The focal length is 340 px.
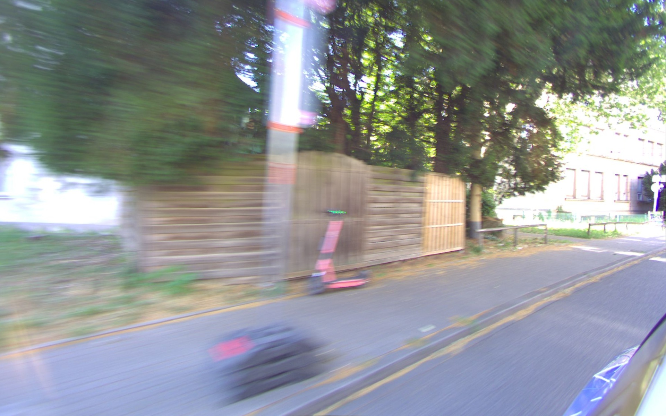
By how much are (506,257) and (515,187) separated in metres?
4.04

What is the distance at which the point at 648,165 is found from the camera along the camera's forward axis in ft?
121

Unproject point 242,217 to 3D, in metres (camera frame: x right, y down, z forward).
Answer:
(-1.23, 0.19, 4.94)

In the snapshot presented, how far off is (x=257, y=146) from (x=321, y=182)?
1544 mm

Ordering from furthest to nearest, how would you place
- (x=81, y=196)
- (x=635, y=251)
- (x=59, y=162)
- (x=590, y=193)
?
(x=590, y=193) > (x=635, y=251) > (x=81, y=196) > (x=59, y=162)

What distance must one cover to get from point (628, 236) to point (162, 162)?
19.1m

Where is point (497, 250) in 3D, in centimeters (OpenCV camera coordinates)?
(458, 120, 935)

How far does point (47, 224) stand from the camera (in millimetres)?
9269

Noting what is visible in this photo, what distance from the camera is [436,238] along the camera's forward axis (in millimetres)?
7782

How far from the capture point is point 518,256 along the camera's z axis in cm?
870

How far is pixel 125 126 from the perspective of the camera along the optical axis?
361cm

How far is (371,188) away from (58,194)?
177 inches

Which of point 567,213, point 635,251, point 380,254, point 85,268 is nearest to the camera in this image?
point 85,268

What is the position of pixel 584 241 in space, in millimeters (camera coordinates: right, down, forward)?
(9651, 1351, 12977)

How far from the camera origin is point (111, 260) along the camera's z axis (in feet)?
19.5

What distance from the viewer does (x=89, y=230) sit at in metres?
8.90

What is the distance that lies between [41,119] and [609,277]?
31.7 ft

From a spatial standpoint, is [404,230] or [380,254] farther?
[404,230]

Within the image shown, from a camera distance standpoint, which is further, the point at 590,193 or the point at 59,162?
the point at 590,193

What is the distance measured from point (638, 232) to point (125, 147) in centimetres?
2261

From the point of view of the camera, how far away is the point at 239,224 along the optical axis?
490cm

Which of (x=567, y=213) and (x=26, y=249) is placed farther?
(x=567, y=213)

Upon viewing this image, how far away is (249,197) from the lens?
4929mm
